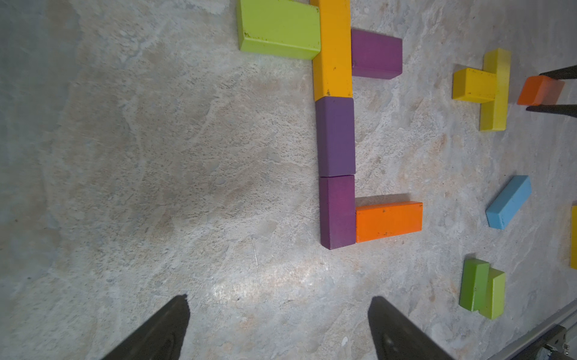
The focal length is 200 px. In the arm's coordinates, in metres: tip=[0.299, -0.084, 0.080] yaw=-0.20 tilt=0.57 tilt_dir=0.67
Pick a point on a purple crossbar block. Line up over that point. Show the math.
Purple crossbar block: at (335, 109)
Where the gripper would land: (248, 254)
Gap right in the picture ≈ 0.067 m
Gap up in the picture ≈ 0.107 m
Picture right, in the arm's axes = (cos(yaw), sin(yaw)) = (cos(-0.20), sin(-0.20)) = (0.980, -0.199)
Picture up, in the arm's axes = (-sin(yaw), cos(yaw)) = (0.199, 0.980)
Move = gap right * picture right + gap up * picture up = 0.067 * (0.980, -0.199) + 0.107 * (0.199, 0.980) = (0.087, 0.092) m
New position = tip + move = (0.299, -0.084) + (0.087, 0.092) = (0.386, 0.008) m
Length of the move = sqrt(0.087^2 + 0.092^2) = 0.127 m
Lined up to begin with (within 0.02 m)? 0.127 >= 0.02, so no
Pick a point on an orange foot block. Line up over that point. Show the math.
Orange foot block: at (385, 220)
Where the gripper would land: (248, 254)
Gap right in the picture ≈ 0.128 m
Gap up in the picture ≈ 0.019 m
Picture right, in the arm's axes = (cos(yaw), sin(yaw)) = (cos(-0.20), sin(-0.20)) = (0.980, -0.199)
Picture up, in the arm's axes = (-sin(yaw), cos(yaw)) = (0.199, 0.980)
Move = gap right * picture right + gap up * picture up = 0.128 * (0.980, -0.199) + 0.019 * (0.199, 0.980) = (0.129, -0.007) m
New position = tip + move = (0.299, -0.084) + (0.129, -0.007) = (0.428, -0.091) m
Length of the move = sqrt(0.129^2 + (-0.007)^2) = 0.129 m
Lined up to begin with (within 0.02 m)? 0.129 >= 0.02, so no
